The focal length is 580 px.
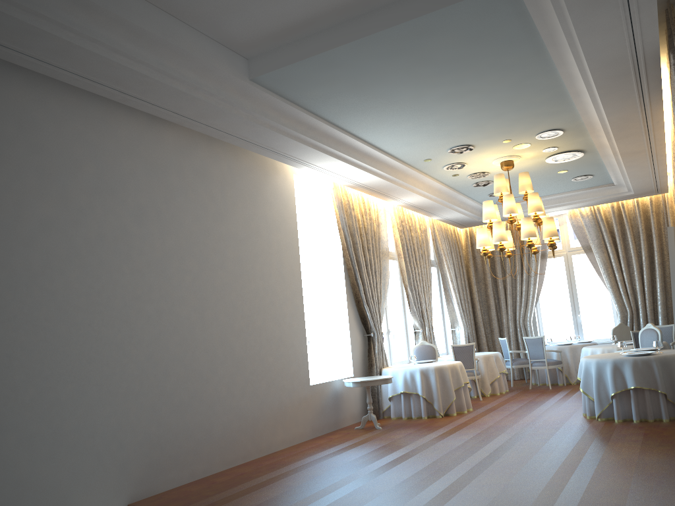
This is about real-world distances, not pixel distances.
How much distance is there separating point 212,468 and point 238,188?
11.8ft

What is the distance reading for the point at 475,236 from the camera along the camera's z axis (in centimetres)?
1584

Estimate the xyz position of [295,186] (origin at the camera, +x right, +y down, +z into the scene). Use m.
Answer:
(-0.72, -1.14, 10.04)

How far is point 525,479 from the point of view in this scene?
536 centimetres

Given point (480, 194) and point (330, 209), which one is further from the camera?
point (480, 194)

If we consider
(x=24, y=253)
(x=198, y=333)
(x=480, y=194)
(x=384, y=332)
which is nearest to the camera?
(x=24, y=253)

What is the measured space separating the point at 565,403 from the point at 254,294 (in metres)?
5.71

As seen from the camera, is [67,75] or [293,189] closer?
[67,75]

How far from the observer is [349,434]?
8.70m

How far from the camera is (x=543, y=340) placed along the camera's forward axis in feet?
40.3

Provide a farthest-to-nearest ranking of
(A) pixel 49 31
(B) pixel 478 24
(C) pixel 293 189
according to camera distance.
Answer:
(C) pixel 293 189
(B) pixel 478 24
(A) pixel 49 31

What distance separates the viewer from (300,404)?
27.9 feet

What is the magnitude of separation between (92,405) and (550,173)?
376 inches

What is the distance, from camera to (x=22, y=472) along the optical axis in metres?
4.89

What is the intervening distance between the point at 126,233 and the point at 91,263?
57 centimetres

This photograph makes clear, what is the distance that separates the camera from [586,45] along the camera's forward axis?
5757mm

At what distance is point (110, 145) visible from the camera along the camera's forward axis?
620 cm

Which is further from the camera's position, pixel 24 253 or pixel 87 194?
pixel 87 194

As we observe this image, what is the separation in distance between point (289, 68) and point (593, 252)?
10534mm

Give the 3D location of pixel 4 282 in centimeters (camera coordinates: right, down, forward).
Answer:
(-284, 26, 499)

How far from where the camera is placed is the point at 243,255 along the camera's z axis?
787 cm

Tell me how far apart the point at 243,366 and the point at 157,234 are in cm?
209

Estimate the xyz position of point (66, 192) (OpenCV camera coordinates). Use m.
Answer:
(-2.62, -0.59, 5.65)
